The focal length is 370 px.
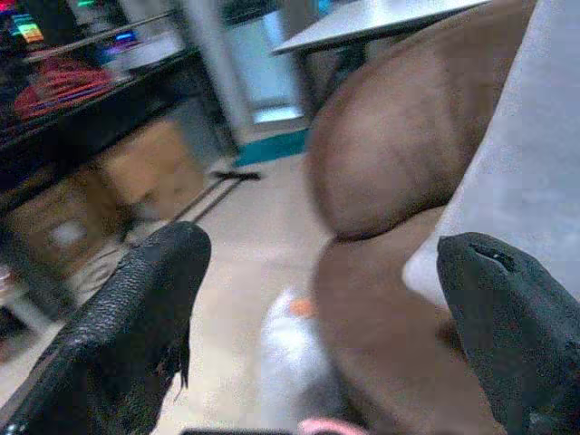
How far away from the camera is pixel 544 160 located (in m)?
0.302

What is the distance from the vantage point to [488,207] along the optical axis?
35.7cm

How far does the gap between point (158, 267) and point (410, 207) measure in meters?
0.781

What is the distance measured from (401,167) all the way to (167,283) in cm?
73.6

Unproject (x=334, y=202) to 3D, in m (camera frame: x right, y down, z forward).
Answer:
(0.081, -0.031, 0.743)

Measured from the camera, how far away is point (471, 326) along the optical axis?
86 millimetres

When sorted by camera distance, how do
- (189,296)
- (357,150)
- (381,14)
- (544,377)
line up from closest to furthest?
(544,377)
(189,296)
(357,150)
(381,14)

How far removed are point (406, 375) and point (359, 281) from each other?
19.2 centimetres

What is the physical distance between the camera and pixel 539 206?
0.322 meters

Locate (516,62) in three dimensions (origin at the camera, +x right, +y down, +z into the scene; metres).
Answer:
(0.188, -0.132, 0.311)

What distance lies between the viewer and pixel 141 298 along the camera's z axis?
0.065 metres

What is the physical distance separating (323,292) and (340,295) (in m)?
0.046

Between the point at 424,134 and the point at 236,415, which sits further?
the point at 236,415

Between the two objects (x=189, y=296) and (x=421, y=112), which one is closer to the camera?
(x=189, y=296)

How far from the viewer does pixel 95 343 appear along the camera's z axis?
0.057m

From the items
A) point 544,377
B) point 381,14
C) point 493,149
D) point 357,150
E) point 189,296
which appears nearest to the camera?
point 544,377

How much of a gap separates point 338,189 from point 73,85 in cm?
115.2

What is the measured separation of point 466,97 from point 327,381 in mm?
588

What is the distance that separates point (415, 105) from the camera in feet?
2.423

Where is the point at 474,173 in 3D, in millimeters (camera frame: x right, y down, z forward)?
(180, -45, 368)

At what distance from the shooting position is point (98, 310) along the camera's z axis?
62 millimetres

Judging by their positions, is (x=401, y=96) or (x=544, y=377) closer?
(x=544, y=377)

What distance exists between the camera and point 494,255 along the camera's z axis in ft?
0.266
